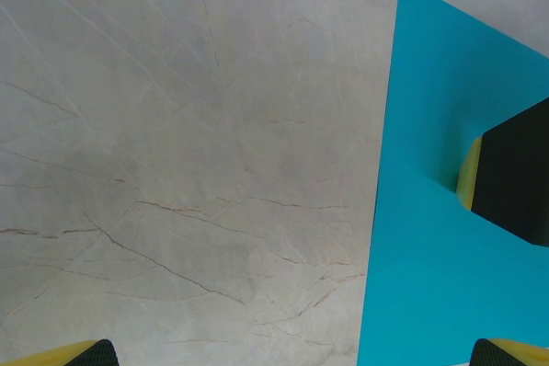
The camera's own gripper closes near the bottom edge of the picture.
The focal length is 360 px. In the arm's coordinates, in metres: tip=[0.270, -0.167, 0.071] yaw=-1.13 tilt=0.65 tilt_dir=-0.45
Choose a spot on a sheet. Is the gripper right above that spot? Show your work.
Sheet: pixel (441, 276)
Going straight down, the gripper lands at: (219, 305)
Error right in the picture ≈ 0.127 m
Error up in the picture ≈ -0.002 m
Picture right, in the arm's axes = (cos(yaw), sin(yaw)) = (cos(-1.13), sin(-1.13)) = (0.427, -0.904)
Picture up, in the arm's axes = (-sin(yaw), cos(yaw)) = (0.904, 0.427)
Move = error right × picture right + error up × picture up = 0.127 × (0.427, -0.904) + (-0.002) × (0.904, 0.427) = (0.052, -0.116) m
New position = tip + move = (0.270, -0.167) + (0.052, -0.116) = (0.322, -0.283) m
Distance to move = √(0.052² + (-0.116)²) = 0.127 m
Lined up (within 0.02 m)? 0.127 ≥ 0.02, so no
